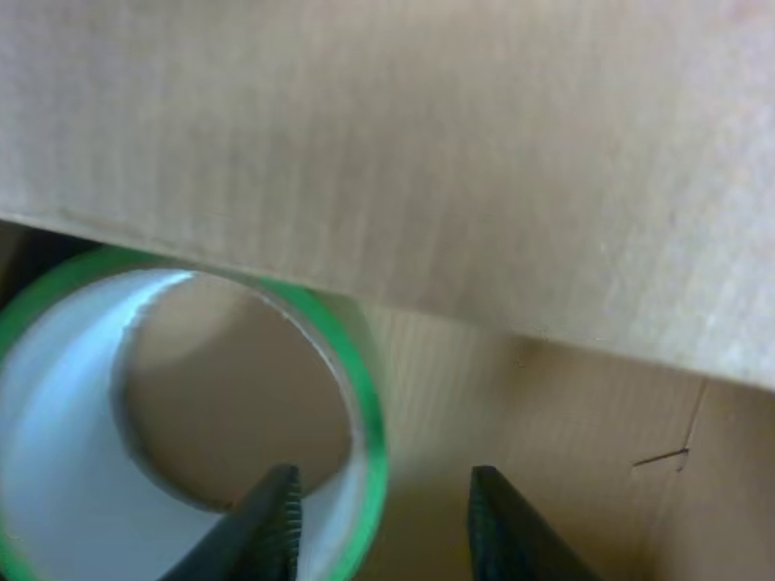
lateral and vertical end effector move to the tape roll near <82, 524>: Left 3.0 inches; down 1.4 inches.
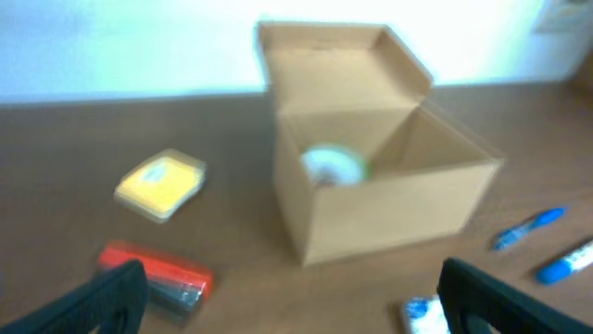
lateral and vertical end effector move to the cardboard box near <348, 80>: Right 2.7 inches; up 0.0 inches.
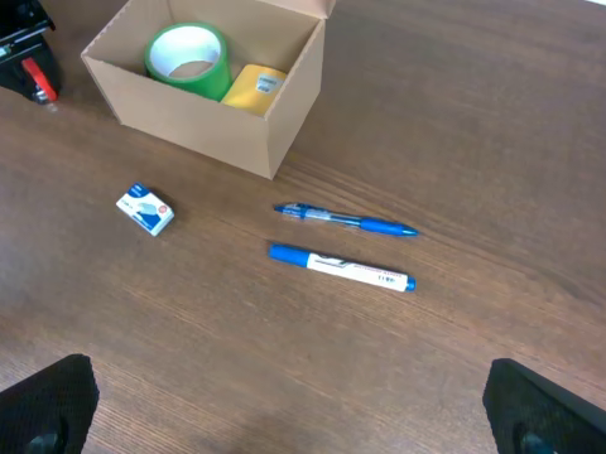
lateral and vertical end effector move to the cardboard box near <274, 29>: Left 0.8 inches; up 3.2 inches.
